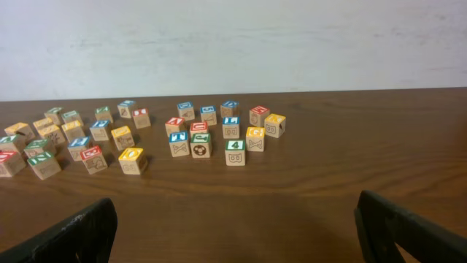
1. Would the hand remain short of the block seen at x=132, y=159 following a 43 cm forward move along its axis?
No.
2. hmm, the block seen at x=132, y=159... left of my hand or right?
Left.
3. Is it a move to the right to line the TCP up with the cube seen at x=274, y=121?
Yes.
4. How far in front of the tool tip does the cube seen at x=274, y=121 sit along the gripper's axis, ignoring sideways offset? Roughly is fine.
About 32 cm.
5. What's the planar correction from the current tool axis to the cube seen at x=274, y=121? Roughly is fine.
Right by 8 cm and down by 9 cm.
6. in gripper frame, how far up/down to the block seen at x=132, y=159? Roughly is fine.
Down by 12 cm.
